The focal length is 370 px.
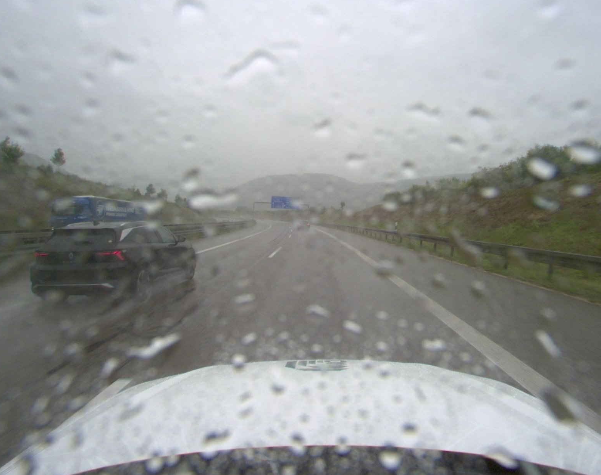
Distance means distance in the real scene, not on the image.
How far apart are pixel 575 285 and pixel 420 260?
561cm

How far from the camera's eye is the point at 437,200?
38.6 meters

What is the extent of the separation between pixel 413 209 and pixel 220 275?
34.9m

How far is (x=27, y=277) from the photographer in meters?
5.19

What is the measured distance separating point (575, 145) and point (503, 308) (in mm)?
20778

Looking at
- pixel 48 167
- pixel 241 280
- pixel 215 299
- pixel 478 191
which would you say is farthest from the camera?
pixel 48 167

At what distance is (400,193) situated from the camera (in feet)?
190

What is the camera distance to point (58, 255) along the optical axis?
532cm

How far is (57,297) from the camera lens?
16.0 ft

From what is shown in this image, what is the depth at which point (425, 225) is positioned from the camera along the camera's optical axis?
101 ft

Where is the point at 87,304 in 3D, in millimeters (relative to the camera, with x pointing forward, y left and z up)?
(5389, 2975, -912)

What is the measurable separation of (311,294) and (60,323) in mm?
4160

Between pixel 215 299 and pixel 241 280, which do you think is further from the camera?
pixel 241 280

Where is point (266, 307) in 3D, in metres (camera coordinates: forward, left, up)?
(6.66, 0.59, -1.19)

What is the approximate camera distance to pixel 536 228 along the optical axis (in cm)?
1607

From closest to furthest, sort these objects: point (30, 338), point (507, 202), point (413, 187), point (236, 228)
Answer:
1. point (30, 338)
2. point (507, 202)
3. point (413, 187)
4. point (236, 228)

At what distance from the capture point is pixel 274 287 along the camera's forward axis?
847cm

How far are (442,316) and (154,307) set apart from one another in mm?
4801

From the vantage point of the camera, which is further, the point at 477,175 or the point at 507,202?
the point at 477,175

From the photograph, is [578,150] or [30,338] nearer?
[30,338]

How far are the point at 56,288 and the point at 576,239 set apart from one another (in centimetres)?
1473

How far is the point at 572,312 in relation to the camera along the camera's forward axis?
5.74 metres

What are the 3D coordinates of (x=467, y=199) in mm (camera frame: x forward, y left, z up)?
(30265, -13754, 3094)
